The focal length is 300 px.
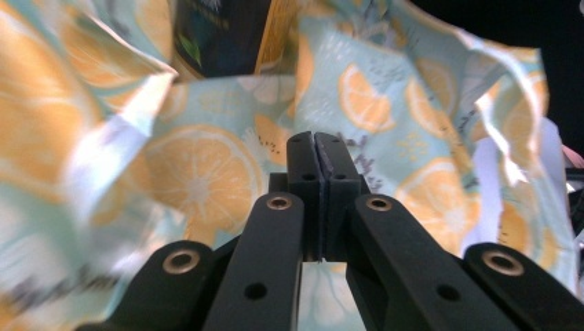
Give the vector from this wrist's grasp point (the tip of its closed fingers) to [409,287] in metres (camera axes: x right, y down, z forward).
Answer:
(0.016, 0.026, -0.056)

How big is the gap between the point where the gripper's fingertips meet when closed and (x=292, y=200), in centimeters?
3.2

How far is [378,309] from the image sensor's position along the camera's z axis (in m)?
0.068

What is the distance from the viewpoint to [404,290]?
5.2 cm

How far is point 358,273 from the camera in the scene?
80mm

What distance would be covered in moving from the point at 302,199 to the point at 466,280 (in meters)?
0.046

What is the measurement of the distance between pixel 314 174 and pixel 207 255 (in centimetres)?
3.9

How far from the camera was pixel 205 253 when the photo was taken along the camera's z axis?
0.209ft

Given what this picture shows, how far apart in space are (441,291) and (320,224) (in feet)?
0.136

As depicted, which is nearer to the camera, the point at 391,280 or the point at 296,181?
the point at 391,280

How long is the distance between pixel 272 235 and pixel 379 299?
30 mm

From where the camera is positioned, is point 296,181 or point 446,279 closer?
point 446,279

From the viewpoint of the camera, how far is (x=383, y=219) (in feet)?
0.234

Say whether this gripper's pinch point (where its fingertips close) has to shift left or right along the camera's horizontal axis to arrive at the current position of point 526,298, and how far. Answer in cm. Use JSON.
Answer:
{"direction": "right", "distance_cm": 3.6}

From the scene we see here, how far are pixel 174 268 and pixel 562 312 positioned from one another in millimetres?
69

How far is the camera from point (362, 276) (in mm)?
78

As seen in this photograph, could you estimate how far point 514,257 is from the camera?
61 mm

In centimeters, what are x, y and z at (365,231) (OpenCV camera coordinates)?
(1.7, 1.5, 7.0)

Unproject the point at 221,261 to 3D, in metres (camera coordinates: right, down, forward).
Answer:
(-0.016, 0.021, 0.066)

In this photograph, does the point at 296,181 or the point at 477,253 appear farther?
the point at 296,181

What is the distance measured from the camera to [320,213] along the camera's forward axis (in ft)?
0.290

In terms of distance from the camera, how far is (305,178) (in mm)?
90

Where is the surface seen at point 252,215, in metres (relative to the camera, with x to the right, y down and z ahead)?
(-0.010, 0.012, 0.073)

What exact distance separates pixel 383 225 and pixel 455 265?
1.7 centimetres
